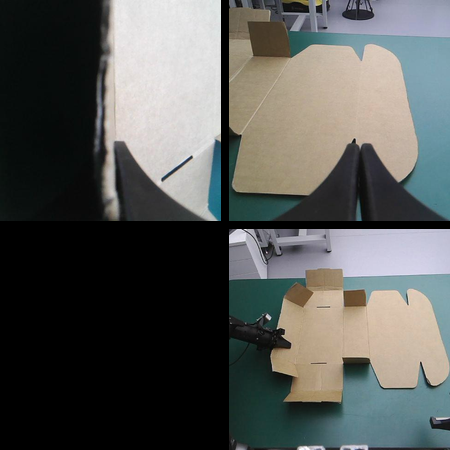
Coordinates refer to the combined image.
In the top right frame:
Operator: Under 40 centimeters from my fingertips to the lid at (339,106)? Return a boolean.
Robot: true
